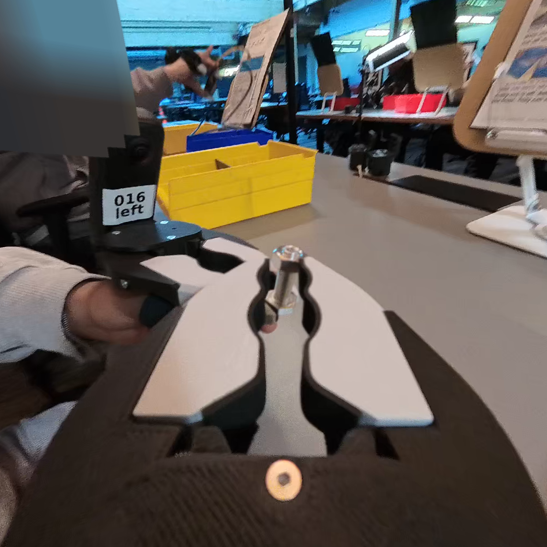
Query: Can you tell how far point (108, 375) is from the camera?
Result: approx. 7 cm
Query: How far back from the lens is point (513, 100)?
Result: approx. 36 cm
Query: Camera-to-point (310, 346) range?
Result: approx. 8 cm
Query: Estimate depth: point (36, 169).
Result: approx. 85 cm
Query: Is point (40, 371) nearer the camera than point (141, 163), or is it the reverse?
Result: point (141, 163)
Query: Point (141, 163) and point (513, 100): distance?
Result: approx. 44 cm
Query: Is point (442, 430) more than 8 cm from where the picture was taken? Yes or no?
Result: no
